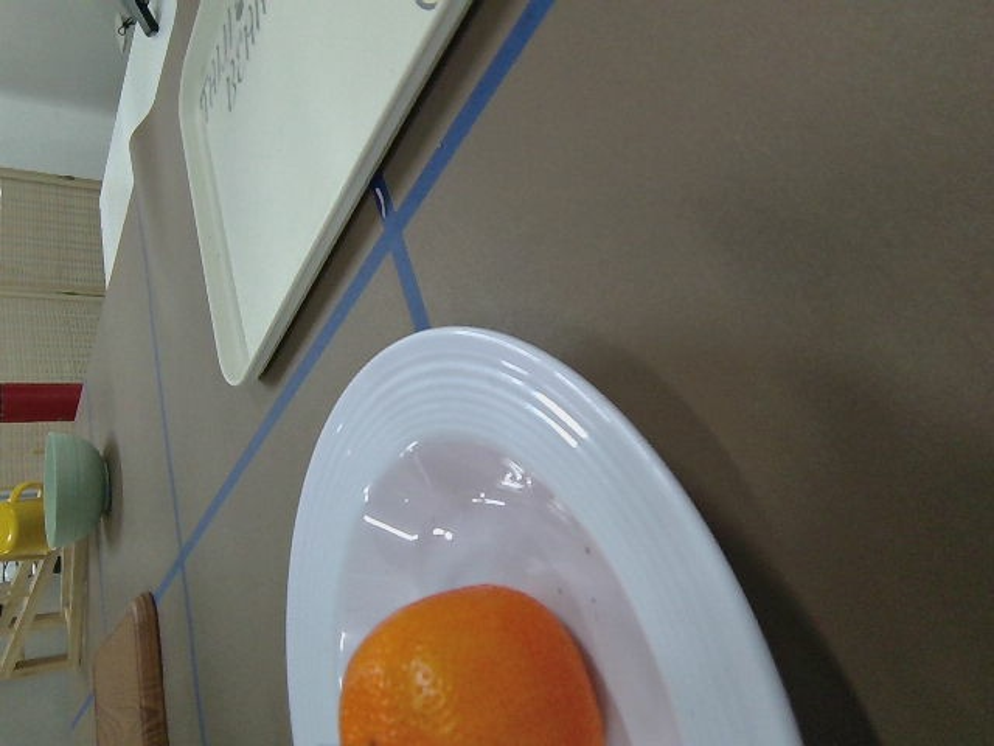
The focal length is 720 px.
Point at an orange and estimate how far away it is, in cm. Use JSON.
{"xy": [474, 670], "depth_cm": 16.9}
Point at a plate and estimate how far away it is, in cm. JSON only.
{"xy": [468, 366], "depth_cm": 18.8}
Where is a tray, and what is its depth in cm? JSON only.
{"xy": [297, 140], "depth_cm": 37.1}
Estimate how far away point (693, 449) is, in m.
0.17
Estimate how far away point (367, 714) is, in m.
0.17
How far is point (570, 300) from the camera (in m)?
0.21
